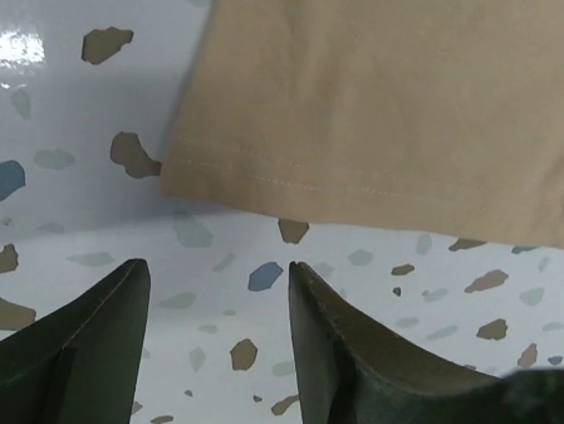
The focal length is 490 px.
How far from the camera would you say the point at column 431, row 152 is? Roughly is fine. Answer in a sentence.
Answer: The distance from the camera to the point at column 431, row 152 comes out to 18cm.
Report the depth value at the point at column 14, row 72. Roughly is fine. Answer in a sentence.
Answer: The point at column 14, row 72 is at a depth of 13cm.
How far away does the point at column 388, row 33 sit from the point where this was shot? Roughly is fine. Answer in a sentence.
Answer: The point at column 388, row 33 sits 15cm from the camera.
Depth reading at the point at column 187, row 264? Roughly is fine. Answer in a sentence.
Answer: From where the picture was taken, the point at column 187, row 264 is about 18cm away.
